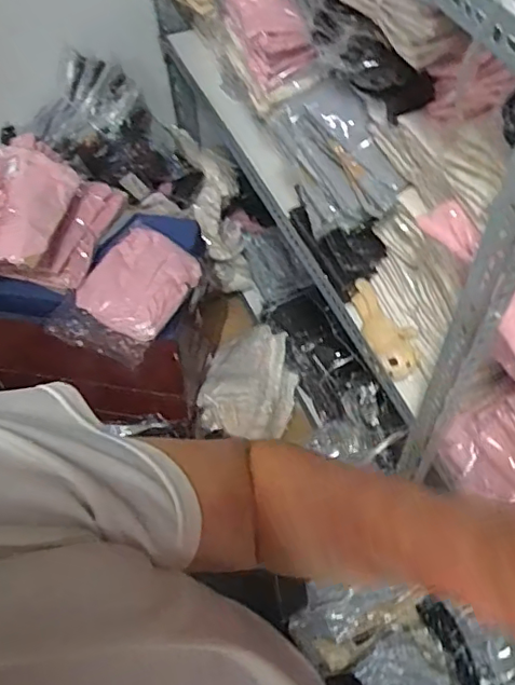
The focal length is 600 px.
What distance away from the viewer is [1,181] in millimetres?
1237

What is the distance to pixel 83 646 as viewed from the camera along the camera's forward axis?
0.775 ft

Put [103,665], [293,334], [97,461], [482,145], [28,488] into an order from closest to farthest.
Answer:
[103,665] → [28,488] → [97,461] → [482,145] → [293,334]

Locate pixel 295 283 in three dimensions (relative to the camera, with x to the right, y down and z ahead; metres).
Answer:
(0.110, -0.172, 1.752)

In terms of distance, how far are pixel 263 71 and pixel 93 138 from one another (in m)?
0.543

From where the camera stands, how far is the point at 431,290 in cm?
92.4

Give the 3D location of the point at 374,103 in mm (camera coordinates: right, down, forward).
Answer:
(162, -333, 840)

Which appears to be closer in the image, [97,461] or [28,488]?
[28,488]

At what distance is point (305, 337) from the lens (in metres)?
1.639

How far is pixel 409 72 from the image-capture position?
29.66 inches

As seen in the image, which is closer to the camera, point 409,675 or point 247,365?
point 409,675

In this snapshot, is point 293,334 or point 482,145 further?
point 293,334

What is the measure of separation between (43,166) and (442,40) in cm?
89.5

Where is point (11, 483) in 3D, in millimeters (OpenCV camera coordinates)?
(-106, 61, 262)

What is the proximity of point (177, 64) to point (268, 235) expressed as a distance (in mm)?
531

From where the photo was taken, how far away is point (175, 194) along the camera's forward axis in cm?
161.9

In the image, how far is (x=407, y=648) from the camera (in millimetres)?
1229

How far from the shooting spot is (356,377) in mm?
1331

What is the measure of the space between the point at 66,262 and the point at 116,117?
0.390 m

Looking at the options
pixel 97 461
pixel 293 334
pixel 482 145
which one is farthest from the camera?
pixel 293 334

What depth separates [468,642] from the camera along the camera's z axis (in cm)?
111.6

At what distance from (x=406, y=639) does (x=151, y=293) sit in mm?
902

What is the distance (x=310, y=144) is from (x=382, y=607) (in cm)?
84.4
